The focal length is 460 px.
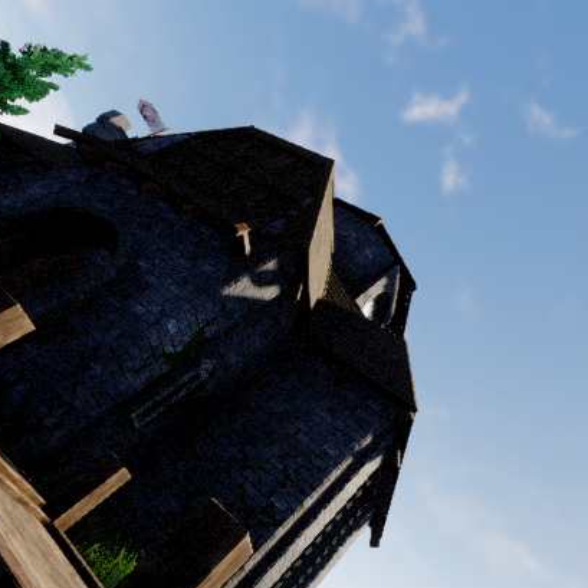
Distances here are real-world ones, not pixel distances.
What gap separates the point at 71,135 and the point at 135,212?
107 inches

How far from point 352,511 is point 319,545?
1.27 metres

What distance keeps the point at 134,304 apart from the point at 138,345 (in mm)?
958

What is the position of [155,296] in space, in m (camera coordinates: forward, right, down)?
(8.24, -2.39, 0.09)

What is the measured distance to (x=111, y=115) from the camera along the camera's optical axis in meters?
38.9

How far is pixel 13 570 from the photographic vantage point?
2591mm

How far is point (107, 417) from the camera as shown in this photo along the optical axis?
7.92 meters

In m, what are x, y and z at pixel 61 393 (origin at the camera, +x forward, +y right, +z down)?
(6.79, -3.37, 1.47)

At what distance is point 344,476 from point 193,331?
14.3 ft

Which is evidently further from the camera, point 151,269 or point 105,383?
point 151,269

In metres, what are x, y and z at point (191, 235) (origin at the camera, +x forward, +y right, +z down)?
(9.70, -2.05, -1.14)

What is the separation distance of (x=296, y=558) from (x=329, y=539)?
1.81m

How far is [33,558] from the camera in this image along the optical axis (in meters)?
3.76

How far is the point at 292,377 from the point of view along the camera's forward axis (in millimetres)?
10579

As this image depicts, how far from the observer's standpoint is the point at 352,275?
48.5ft

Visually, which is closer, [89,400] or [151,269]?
[89,400]

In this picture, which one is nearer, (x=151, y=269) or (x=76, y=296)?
(x=76, y=296)

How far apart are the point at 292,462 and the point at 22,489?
16.1 ft

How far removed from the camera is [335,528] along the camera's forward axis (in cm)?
1137

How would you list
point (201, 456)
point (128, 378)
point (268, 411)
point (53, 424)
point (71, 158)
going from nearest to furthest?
point (53, 424) → point (128, 378) → point (201, 456) → point (268, 411) → point (71, 158)

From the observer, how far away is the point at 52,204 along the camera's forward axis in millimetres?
10220

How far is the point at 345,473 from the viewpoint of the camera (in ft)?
30.5

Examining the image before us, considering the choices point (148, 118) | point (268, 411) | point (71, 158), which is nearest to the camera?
point (268, 411)
